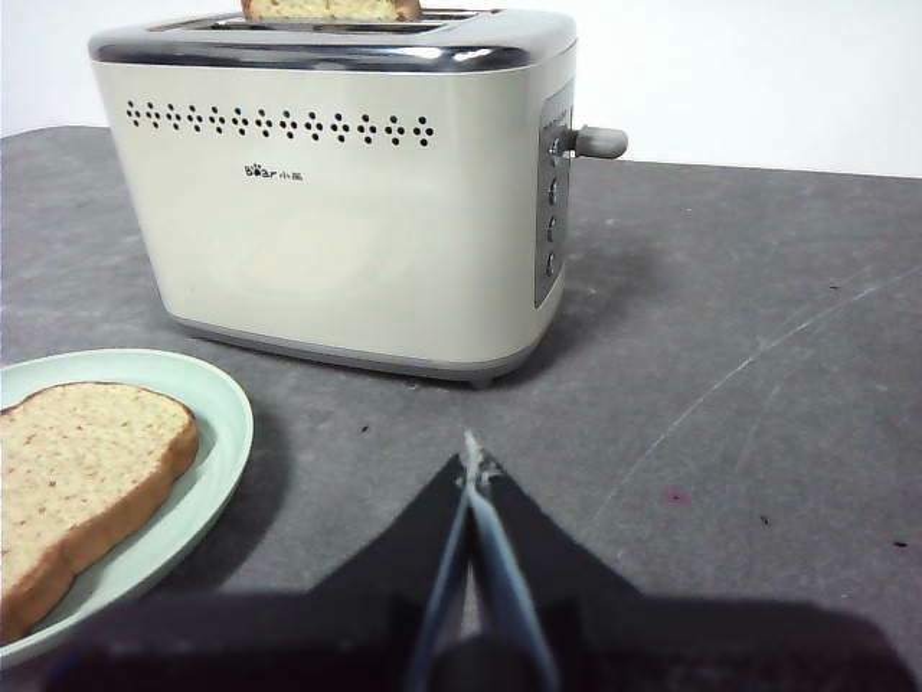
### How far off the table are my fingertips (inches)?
approximately 4.9 inches

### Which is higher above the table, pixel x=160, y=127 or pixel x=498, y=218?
pixel x=160, y=127

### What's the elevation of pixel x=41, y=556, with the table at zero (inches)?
approximately 1.0 inches

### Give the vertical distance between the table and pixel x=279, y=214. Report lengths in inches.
approximately 4.0 inches

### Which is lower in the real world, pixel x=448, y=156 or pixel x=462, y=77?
pixel x=448, y=156

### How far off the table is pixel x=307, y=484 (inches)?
approximately 0.0 inches

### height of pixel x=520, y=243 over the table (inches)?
approximately 3.5 inches

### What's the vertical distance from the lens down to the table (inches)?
approximately 8.6 inches

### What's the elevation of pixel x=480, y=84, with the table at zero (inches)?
approximately 6.5 inches

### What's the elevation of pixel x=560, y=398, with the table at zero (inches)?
approximately 0.0 inches

